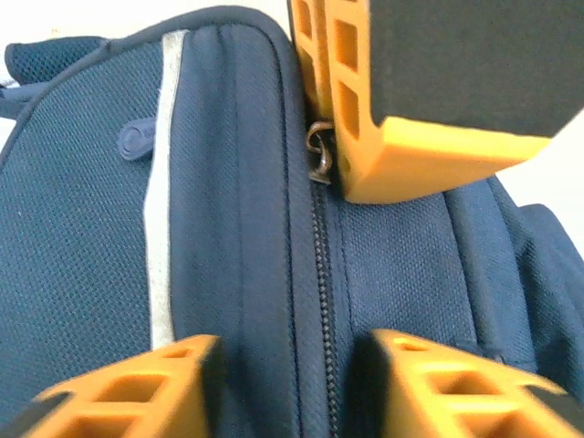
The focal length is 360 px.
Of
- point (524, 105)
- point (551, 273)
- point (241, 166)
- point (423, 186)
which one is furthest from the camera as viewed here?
point (551, 273)

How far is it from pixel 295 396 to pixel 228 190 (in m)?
0.055

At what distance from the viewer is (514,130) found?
2.33 inches

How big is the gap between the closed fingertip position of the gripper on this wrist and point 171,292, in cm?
3.8

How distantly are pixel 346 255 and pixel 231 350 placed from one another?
3.8 cm

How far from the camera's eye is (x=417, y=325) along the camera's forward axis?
3.62 inches

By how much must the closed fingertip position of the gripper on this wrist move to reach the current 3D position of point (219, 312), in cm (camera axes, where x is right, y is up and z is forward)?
(-1.9, 0.9, 0.1)

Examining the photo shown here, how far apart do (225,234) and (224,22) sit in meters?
0.069

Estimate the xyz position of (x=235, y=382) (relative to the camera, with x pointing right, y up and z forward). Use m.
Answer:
(-0.013, -0.042, 0.089)

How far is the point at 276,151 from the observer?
0.297ft

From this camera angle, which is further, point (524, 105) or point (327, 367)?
point (327, 367)

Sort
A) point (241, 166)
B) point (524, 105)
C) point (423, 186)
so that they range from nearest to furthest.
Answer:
point (524, 105) < point (423, 186) < point (241, 166)

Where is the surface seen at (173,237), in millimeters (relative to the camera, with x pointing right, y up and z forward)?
(-34, -6, 105)

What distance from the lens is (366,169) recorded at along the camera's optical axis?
0.223ft

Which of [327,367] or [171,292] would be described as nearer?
[327,367]

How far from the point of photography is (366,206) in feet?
0.310

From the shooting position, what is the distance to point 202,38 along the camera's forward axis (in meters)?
0.114

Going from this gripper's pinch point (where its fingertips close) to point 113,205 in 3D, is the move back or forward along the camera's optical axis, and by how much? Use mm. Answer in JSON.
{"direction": "forward", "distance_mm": 23}

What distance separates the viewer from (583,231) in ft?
0.609

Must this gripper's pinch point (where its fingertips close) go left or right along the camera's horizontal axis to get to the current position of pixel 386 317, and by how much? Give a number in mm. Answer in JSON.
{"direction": "right", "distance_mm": 24}

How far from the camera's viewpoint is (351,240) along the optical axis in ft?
0.302

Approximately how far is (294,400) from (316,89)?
0.070 m

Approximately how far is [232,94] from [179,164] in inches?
1.03

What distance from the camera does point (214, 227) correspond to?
0.100 meters

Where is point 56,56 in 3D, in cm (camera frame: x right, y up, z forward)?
(-13.6, 9.4, 20.6)

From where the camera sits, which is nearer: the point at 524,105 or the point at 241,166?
the point at 524,105
